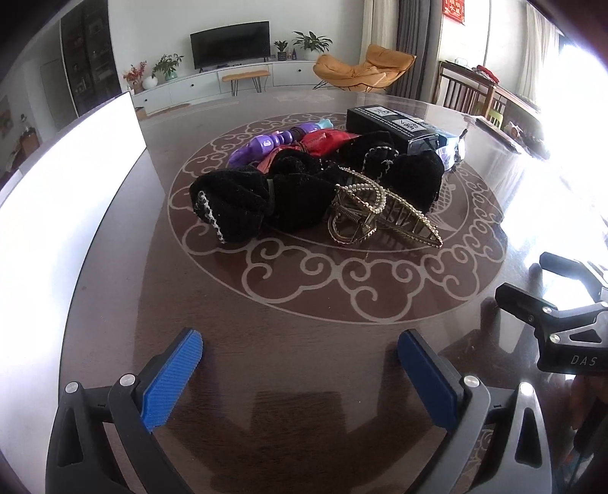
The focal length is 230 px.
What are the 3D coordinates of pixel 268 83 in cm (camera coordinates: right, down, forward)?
(-32.5, -197.0, 201.0)

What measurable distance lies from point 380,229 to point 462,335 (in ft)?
0.299

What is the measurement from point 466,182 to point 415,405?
9.52 inches

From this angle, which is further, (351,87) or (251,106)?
(351,87)

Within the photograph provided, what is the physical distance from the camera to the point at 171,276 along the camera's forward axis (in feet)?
0.437

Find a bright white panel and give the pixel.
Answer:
(68, 171)

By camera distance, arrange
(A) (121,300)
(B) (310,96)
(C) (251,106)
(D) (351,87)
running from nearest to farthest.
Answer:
1. (A) (121,300)
2. (C) (251,106)
3. (B) (310,96)
4. (D) (351,87)

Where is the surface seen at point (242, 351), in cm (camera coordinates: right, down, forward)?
(-2.8, 4.5, 10.8)

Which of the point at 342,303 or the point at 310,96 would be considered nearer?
the point at 342,303

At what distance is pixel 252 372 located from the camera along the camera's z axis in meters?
0.102

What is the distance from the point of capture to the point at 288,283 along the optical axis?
0.131 m

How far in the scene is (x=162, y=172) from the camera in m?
0.211

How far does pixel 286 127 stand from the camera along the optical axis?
0.263 metres

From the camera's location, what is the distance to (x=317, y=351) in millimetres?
108

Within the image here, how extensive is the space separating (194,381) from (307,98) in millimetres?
455

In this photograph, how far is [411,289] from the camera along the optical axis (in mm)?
127

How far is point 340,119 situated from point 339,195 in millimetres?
222

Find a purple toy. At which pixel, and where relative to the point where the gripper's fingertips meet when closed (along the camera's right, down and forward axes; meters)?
(266, 144), offset (-0.024, -0.127, 0.036)

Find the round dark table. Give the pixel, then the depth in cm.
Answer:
(304,380), 10.0 cm

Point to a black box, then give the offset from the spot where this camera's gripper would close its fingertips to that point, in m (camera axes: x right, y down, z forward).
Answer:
(395, 122), offset (0.110, -0.191, 0.080)

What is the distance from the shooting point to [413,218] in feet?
0.483
